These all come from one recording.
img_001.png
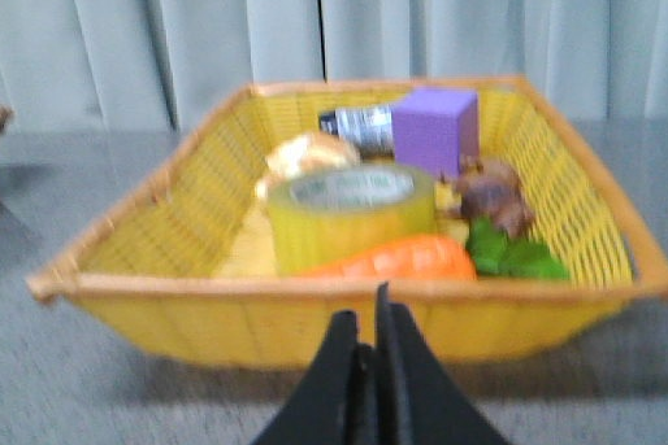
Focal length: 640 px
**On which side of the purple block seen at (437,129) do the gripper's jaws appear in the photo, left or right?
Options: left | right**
left

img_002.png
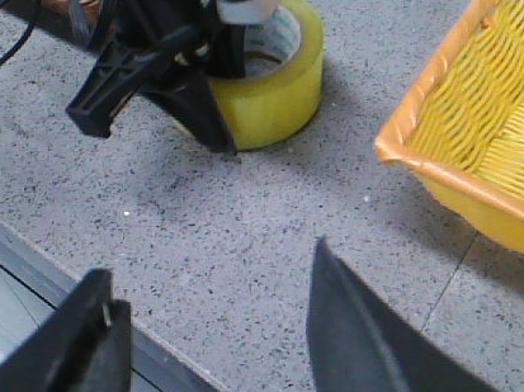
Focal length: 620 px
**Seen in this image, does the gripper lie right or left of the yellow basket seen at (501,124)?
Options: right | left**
left

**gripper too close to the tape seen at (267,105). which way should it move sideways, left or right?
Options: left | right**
left

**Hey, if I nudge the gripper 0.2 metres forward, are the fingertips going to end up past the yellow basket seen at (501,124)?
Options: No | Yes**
No

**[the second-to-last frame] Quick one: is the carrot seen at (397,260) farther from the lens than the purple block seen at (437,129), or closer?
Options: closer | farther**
closer

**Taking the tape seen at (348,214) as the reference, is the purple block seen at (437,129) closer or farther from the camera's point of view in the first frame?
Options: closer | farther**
farther

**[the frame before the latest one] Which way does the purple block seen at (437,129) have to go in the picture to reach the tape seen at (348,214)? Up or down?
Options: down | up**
down

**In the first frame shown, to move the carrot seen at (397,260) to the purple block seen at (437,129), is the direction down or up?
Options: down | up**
up

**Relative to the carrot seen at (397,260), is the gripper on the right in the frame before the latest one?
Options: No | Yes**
No

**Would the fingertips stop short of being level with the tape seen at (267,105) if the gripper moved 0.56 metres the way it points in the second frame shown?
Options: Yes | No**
No

